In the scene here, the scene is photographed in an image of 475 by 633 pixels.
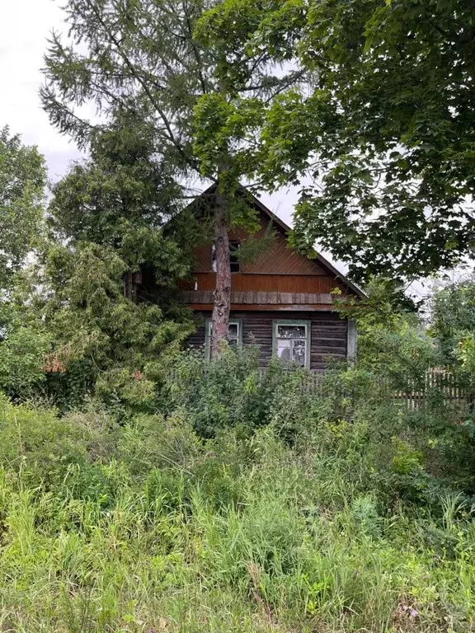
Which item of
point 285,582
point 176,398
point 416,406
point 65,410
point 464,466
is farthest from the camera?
point 65,410

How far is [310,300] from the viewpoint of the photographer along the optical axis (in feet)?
44.0

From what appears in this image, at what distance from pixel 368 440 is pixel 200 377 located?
3.64 meters

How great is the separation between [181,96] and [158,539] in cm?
1037

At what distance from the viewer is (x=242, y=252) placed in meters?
11.7

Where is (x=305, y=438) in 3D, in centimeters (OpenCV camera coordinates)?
(106, 190, 647)

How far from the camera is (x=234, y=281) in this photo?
14.0 m

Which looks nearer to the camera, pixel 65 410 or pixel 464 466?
pixel 464 466

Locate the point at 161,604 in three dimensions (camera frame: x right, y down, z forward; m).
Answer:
(-0.50, 1.89, 2.74)

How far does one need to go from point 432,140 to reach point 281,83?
324 inches

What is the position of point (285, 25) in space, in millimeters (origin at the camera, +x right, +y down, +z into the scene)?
(706, -4254, 6098)

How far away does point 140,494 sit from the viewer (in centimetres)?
420

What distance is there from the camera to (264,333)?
14125 mm

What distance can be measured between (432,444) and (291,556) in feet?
6.91

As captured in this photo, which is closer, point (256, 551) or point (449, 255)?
point (256, 551)

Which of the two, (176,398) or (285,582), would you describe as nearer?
(285,582)

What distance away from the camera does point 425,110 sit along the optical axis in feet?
16.0

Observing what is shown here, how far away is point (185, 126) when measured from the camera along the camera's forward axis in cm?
1112

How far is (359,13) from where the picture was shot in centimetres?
475

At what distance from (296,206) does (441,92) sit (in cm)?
223

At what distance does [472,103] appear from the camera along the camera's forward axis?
505 cm

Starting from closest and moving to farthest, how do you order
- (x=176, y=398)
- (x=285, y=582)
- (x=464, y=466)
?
(x=285, y=582) → (x=464, y=466) → (x=176, y=398)

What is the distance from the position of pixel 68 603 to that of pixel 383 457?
3.76 metres
